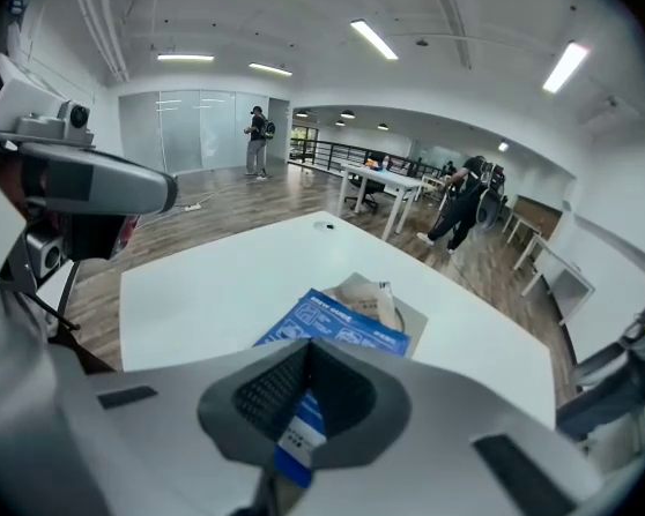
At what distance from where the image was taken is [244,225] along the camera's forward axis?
1913 millimetres

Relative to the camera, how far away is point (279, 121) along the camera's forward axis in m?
4.76

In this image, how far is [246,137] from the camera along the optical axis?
4.32m

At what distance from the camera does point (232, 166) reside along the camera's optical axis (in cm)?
448.1

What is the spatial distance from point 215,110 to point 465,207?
5896 mm

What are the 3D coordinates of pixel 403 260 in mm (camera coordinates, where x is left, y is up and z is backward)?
(-206, -7, -421)

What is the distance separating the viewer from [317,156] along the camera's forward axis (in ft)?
17.26

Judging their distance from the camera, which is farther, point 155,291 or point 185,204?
point 185,204

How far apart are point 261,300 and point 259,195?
292.9 cm

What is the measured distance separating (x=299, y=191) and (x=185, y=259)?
323.5 centimetres

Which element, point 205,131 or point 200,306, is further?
point 205,131

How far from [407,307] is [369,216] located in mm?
2592

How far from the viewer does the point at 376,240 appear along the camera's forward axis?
1.576 ft

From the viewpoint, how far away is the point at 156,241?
4.539 feet

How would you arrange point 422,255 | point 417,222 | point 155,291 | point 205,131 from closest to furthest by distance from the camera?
point 155,291
point 422,255
point 417,222
point 205,131

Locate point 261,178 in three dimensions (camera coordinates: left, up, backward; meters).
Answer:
(1.402, 1.857, -3.690)

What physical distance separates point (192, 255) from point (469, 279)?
2.44 m

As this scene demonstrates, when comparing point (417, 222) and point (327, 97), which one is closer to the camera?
point (417, 222)

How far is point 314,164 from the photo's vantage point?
5.34 m

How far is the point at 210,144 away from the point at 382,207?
473.7 centimetres

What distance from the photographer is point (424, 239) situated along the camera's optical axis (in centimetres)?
227.7

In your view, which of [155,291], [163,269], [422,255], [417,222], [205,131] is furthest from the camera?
[205,131]

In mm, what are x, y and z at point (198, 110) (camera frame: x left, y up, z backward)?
(3166, 3821, -3020)
